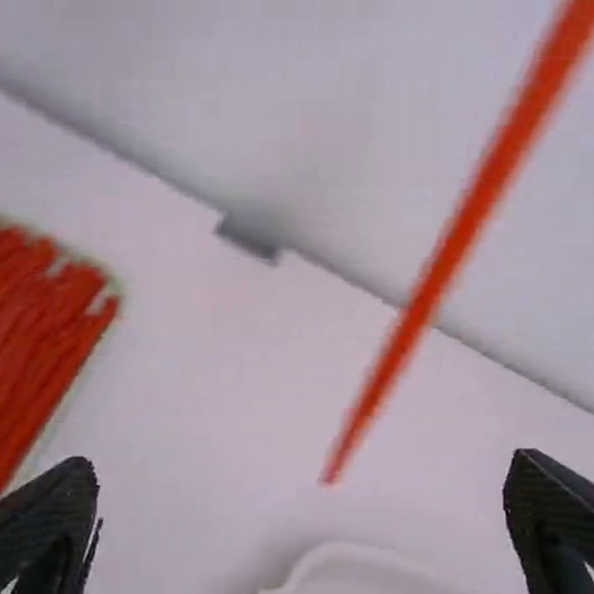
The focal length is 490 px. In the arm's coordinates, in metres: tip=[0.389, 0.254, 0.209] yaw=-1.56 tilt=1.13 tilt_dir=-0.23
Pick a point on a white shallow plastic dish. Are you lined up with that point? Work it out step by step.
White shallow plastic dish: at (338, 568)
Spot straight below the gripper: (110, 590)
Gap right in the image ≈ 0.136 m
Gap up in the image ≈ 0.016 m
Image right, in the arm's axes = (cos(yaw), sin(yaw)) = (cos(-1.56), sin(-1.56)) = (0.011, -1.000)
Image up, in the arm's axes = (-sin(yaw), cos(yaw)) = (1.000, 0.011)
Move = gap right * image right + gap up * image up = 0.136 * (0.011, -1.000) + 0.016 * (1.000, 0.011) = (0.017, -0.136) m
Goal = tip + move = (0.389, 0.254) + (0.017, -0.136) = (0.406, 0.118) m
Length of the move = sqrt(0.017^2 + (-0.136)^2) = 0.137 m
Lined up (within 0.02 m)? 0.137 >= 0.02, so no
